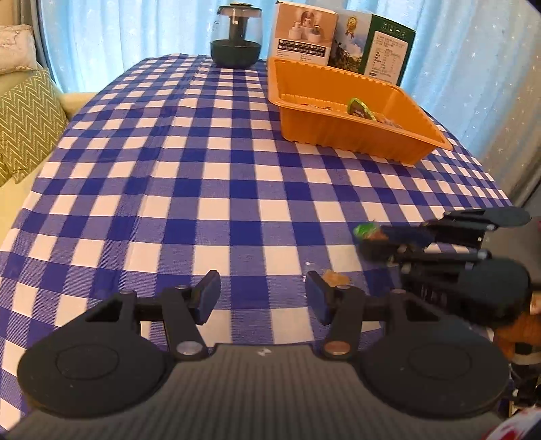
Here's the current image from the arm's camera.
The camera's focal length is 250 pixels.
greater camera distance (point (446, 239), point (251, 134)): point (251, 134)
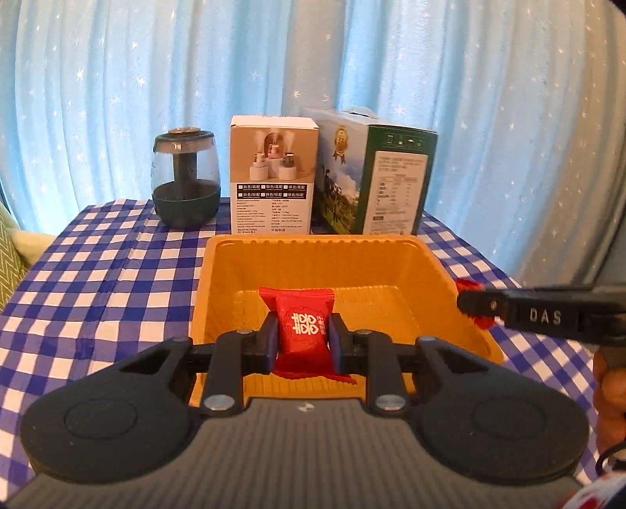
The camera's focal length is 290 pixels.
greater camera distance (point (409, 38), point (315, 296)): point (409, 38)
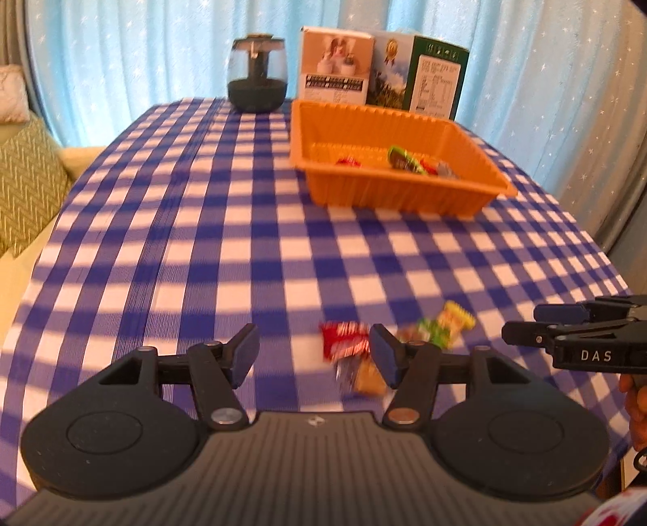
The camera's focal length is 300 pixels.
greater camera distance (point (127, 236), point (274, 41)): point (274, 41)
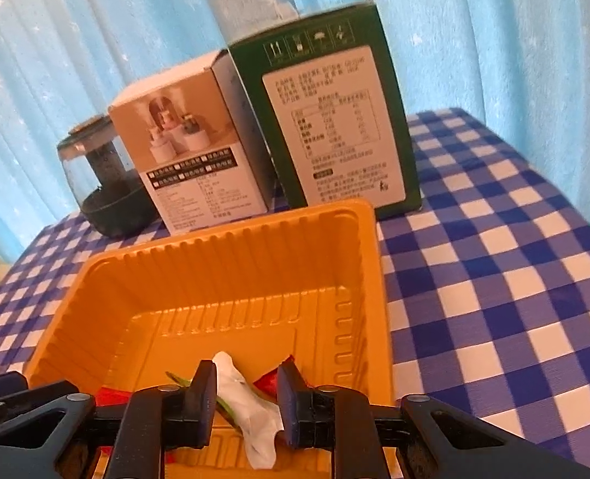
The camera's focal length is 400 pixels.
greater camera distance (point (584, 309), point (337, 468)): point (584, 309)
